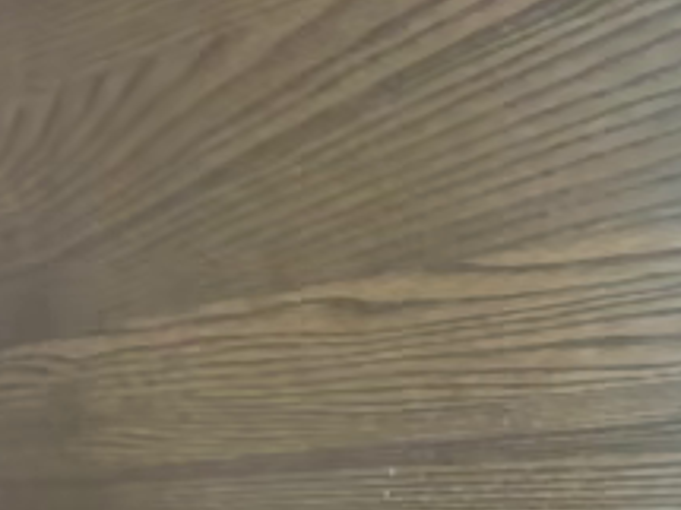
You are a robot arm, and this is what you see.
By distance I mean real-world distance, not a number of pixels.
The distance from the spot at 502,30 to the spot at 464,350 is 0.13 meters.
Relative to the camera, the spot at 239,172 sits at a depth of 0.49 meters.
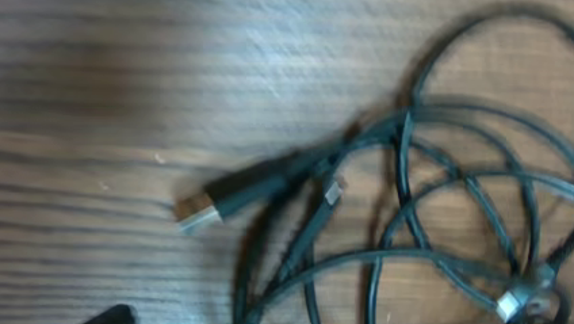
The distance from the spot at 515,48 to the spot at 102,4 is 0.15 meters.
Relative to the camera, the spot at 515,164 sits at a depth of 0.19 meters.
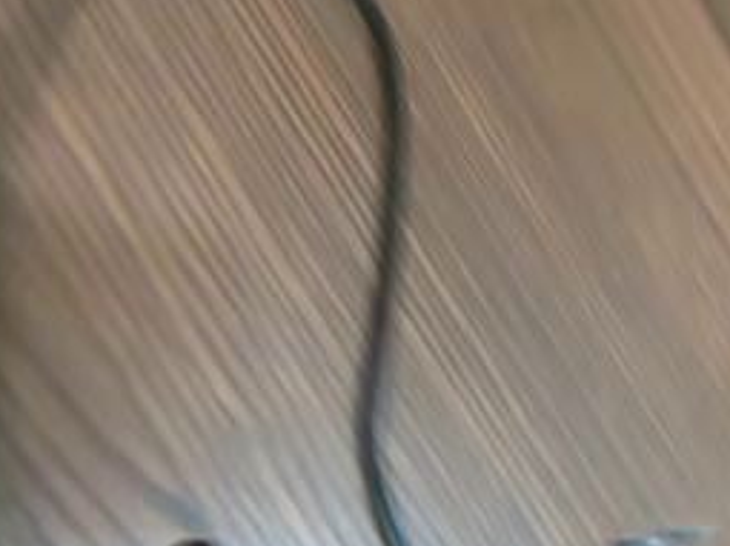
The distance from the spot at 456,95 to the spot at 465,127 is 0.01 meters.
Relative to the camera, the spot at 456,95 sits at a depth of 0.31 meters.
